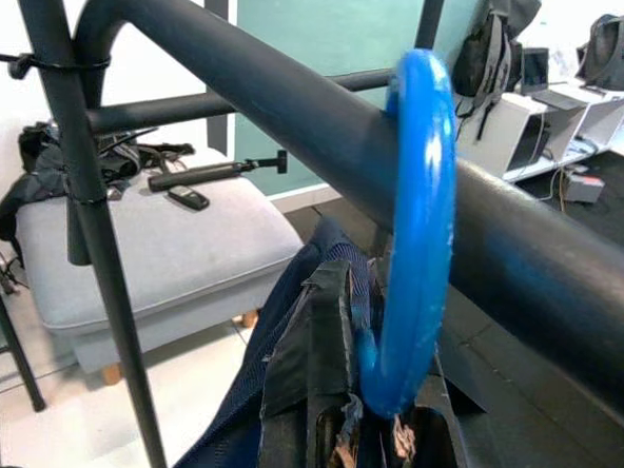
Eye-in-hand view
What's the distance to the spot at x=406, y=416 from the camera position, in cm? I'd estimate 6.5cm.
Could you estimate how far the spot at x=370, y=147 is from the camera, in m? Its depth is about 0.103m.
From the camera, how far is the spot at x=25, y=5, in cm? Maybe 17.9cm.
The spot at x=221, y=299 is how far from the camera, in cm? I'd estimate 93.9cm.
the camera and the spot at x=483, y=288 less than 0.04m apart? nope
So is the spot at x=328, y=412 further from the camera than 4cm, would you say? yep
